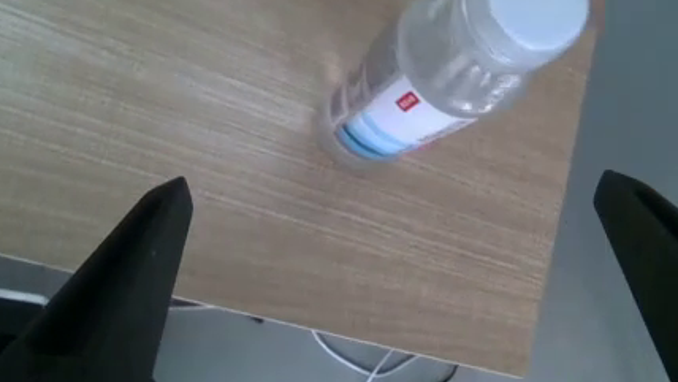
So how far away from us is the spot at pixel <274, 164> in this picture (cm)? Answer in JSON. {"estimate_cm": 33.9}
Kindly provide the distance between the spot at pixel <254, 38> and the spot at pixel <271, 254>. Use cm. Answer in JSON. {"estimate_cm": 14.0}
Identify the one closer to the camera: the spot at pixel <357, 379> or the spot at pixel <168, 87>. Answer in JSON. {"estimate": "spot at pixel <168, 87>"}
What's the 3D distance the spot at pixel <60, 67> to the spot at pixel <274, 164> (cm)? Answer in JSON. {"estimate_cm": 13.6}
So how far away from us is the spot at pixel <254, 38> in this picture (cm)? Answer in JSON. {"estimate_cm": 34.1}
